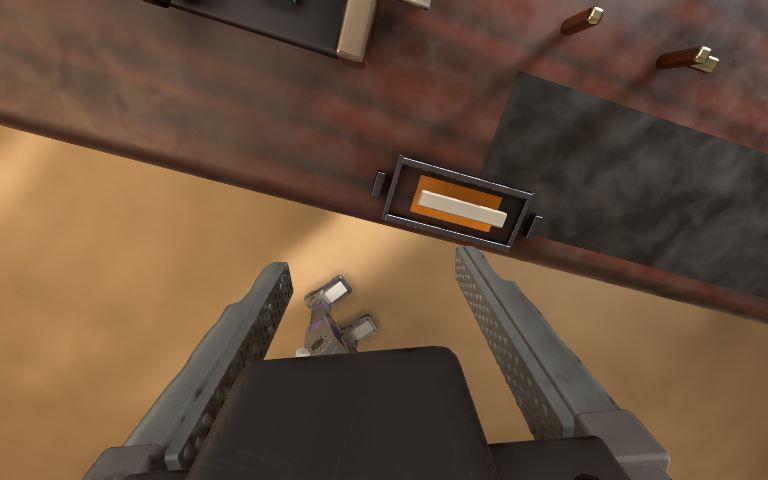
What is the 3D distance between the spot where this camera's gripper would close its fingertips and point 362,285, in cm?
116.7

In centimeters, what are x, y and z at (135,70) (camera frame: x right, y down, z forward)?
(-24.9, -17.0, 34.2)

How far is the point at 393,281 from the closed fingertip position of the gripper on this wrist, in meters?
1.161

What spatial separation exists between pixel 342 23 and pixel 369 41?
2.5cm

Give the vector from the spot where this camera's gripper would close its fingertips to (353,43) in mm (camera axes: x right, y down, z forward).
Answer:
(-19, -172, 106)

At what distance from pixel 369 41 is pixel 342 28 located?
0.023m

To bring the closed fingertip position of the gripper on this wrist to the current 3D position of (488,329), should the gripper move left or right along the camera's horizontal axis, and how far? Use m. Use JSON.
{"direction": "right", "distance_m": 0.042}

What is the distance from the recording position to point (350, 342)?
4.179ft

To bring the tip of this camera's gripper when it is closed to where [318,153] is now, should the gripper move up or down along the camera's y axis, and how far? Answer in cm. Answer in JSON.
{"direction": "up", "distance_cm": 11.0}

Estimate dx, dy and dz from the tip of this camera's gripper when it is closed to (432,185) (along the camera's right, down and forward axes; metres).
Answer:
(0.061, -0.077, 0.224)

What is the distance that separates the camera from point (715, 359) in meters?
1.499

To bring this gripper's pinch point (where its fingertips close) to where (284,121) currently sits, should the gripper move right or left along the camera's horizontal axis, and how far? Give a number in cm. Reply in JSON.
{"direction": "left", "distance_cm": 10.1}

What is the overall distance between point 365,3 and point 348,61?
4.4 centimetres

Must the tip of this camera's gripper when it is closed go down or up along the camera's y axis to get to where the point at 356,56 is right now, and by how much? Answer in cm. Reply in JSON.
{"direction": "up", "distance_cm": 16.4}

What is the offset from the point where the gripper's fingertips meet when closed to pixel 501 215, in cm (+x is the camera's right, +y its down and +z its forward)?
(13.4, -4.2, 20.7)

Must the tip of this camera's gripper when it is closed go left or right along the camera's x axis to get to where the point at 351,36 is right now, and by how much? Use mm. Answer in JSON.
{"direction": "left", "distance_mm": 21}

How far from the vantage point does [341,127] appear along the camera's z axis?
1.204 ft

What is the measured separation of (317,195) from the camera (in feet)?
1.293

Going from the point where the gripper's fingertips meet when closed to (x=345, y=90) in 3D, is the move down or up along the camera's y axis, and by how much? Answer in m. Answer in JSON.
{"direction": "up", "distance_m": 0.170}

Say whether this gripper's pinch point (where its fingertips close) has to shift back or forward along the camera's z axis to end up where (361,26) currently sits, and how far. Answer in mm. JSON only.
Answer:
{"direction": "forward", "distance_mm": 102}
